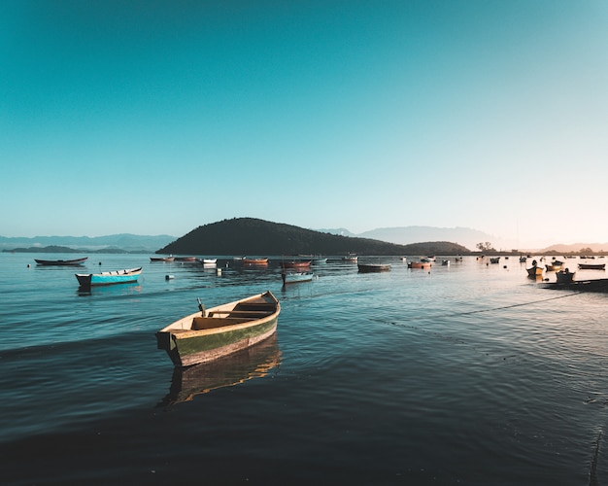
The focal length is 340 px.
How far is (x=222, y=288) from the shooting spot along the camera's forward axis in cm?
5288

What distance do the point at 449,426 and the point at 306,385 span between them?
5.31 metres

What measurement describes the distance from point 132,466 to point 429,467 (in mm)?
6903

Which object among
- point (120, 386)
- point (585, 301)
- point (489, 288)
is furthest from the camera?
point (489, 288)

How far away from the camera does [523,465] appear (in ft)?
26.1

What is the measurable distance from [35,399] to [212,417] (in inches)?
268

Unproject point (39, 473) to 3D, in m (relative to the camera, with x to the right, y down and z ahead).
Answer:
(-5.98, 5.21, 7.75)

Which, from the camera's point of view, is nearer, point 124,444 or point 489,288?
point 124,444

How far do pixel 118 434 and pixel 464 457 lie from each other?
9102 millimetres

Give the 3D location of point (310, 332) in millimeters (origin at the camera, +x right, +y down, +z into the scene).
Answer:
(423, 6024, 23000)

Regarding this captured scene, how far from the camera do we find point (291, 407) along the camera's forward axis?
11117mm

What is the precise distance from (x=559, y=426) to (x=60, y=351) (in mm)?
22187

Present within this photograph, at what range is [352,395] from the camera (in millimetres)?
12164

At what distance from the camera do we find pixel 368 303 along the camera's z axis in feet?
122

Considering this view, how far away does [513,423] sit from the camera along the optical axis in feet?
32.8

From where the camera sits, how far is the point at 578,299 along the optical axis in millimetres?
40375

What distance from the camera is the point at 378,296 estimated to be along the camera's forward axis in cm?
4322

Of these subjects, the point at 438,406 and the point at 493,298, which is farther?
the point at 493,298

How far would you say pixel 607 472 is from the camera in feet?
25.0

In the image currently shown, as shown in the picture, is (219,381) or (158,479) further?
(219,381)

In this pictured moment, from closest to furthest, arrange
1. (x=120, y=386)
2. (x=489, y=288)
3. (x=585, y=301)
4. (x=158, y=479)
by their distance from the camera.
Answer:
(x=158, y=479)
(x=120, y=386)
(x=585, y=301)
(x=489, y=288)

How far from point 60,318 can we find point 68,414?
21.4 m

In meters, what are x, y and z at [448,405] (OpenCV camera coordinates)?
(4.70, 5.30, 11.18)
